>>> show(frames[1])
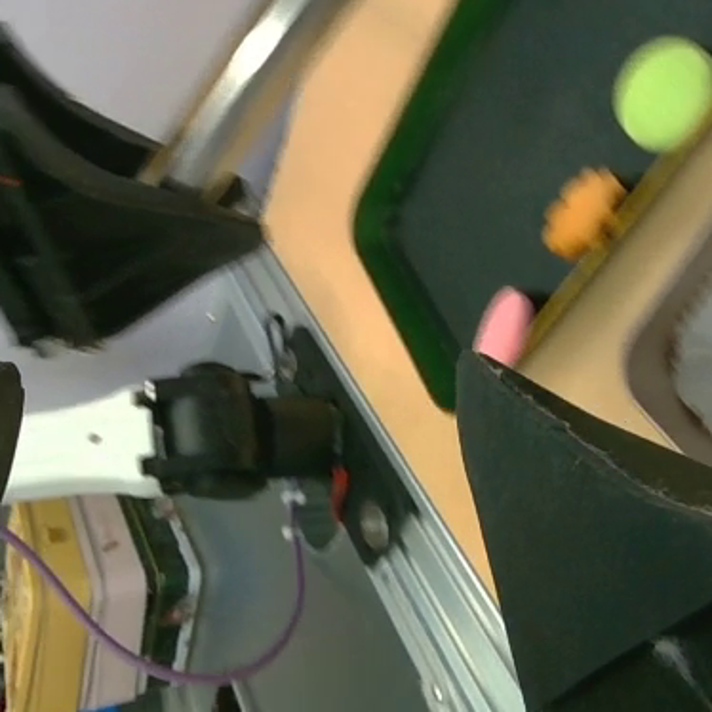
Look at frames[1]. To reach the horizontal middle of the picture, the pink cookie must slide left.
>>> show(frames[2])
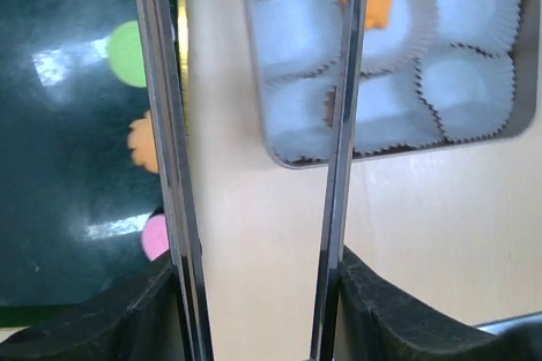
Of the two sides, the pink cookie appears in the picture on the left.
